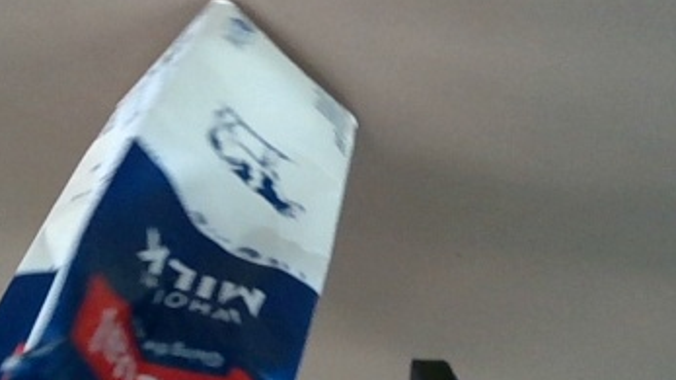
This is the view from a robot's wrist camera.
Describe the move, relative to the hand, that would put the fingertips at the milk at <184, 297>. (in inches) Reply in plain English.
Move the gripper 0.1 in left, 0.7 in up and 0.0 in back.
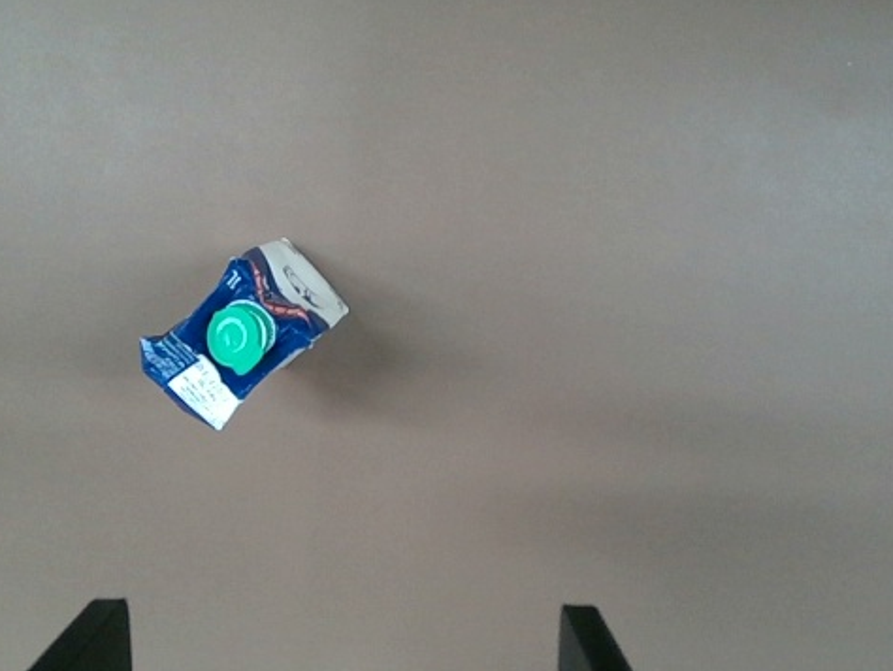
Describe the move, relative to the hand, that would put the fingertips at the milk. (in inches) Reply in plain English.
Move the gripper 2.6 in left, 1.7 in up and 8.5 in forward.
